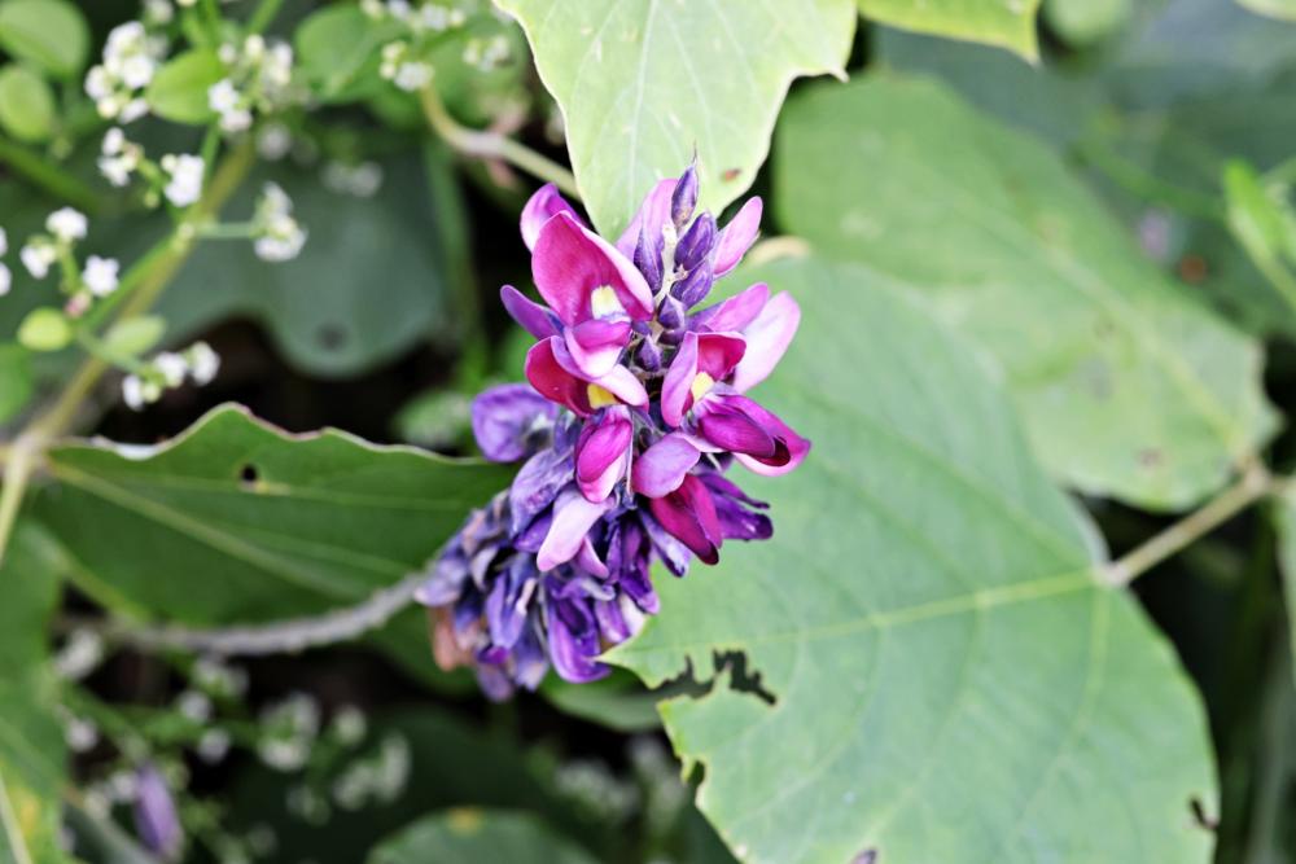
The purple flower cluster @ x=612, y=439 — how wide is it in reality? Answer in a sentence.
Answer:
Width-wise, the purple flower cluster @ x=612, y=439 comes in at 4.4 cm.
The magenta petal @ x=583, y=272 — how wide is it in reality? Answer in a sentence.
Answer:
Width-wise, the magenta petal @ x=583, y=272 comes in at 1.3 cm.
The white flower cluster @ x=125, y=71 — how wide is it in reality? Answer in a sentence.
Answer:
Width-wise, the white flower cluster @ x=125, y=71 comes in at 1.1 cm.
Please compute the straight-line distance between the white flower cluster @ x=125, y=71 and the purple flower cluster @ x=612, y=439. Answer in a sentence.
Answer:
The distance separating the white flower cluster @ x=125, y=71 and the purple flower cluster @ x=612, y=439 is roughly 12.9 cm.
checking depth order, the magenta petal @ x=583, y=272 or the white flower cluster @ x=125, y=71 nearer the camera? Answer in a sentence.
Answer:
Of the magenta petal @ x=583, y=272 and the white flower cluster @ x=125, y=71, the lower depth value goes to the magenta petal.
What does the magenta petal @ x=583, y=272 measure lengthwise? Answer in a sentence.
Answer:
Along its longest axis, the magenta petal @ x=583, y=272 measures 2.0 cm.
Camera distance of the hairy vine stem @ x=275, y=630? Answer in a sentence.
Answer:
The z-distance from the camera to the hairy vine stem @ x=275, y=630 is 41.0 cm.
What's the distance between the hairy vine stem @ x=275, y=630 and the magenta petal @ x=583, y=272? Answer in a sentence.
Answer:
From the hairy vine stem @ x=275, y=630 to the magenta petal @ x=583, y=272 it is 14.6 cm.
